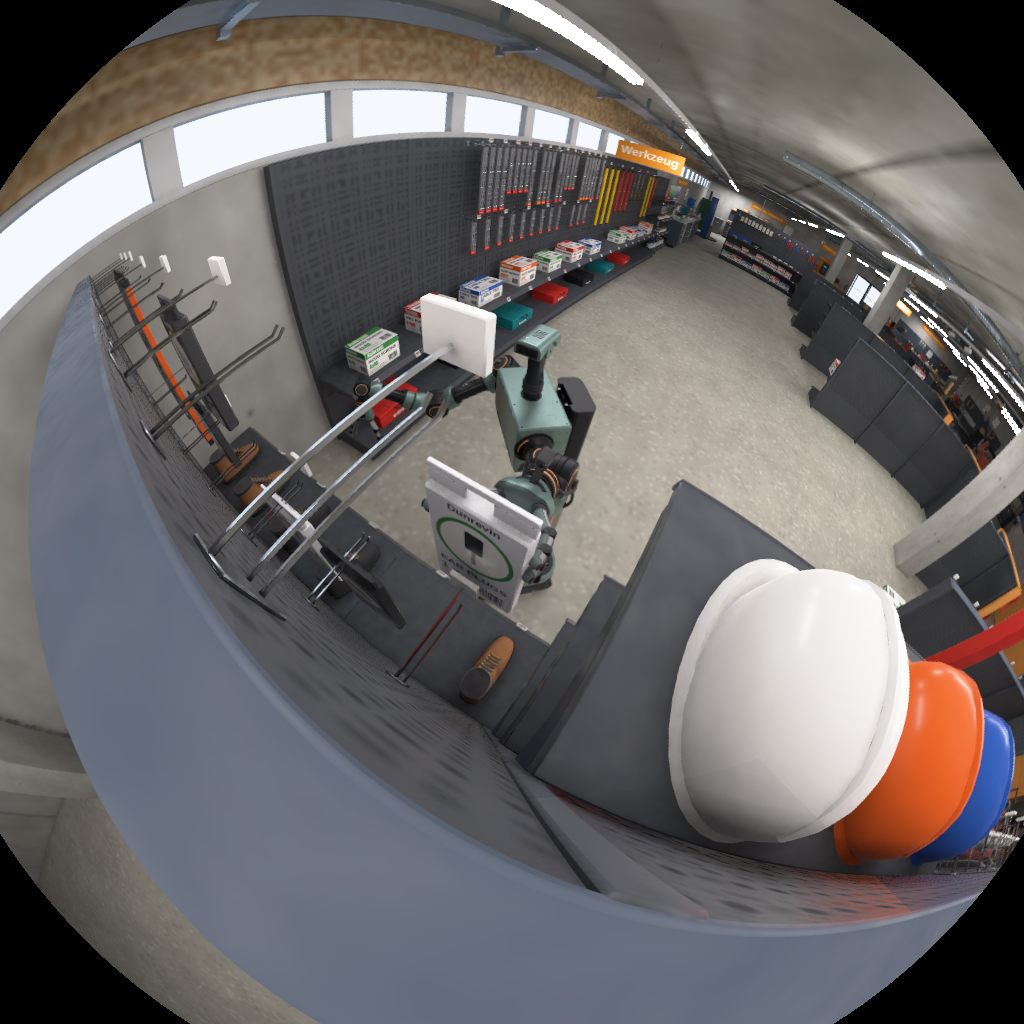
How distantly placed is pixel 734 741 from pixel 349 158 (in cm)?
265.0

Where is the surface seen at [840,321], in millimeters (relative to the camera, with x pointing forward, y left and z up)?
(3929, -5812, 3370)

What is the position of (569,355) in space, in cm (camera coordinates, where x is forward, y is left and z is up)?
(362.2, -61.5, 167.3)

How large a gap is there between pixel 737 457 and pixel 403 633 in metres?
3.338

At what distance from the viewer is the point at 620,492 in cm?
269.5

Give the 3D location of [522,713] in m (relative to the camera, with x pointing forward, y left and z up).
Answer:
(0.497, -0.016, -0.307)

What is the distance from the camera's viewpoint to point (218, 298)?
1.249 meters

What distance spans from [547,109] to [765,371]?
4.529m

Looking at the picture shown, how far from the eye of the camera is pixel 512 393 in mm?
1113

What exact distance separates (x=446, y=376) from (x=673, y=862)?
10.663 ft

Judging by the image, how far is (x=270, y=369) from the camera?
1.845m

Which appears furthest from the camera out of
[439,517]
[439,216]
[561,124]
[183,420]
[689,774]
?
[561,124]

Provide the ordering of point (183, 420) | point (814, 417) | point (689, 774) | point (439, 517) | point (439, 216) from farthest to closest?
1. point (814, 417)
2. point (439, 216)
3. point (183, 420)
4. point (439, 517)
5. point (689, 774)

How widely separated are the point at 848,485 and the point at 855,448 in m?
1.216

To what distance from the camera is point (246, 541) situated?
1.305ft

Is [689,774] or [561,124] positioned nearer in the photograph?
[689,774]

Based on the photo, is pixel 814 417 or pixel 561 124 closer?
pixel 561 124

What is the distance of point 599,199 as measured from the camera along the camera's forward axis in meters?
3.686

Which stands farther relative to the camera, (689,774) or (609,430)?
(609,430)

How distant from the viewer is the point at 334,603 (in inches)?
53.51

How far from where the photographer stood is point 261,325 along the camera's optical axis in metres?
1.603

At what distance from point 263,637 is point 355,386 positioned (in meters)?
1.345

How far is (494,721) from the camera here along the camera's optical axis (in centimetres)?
119.1
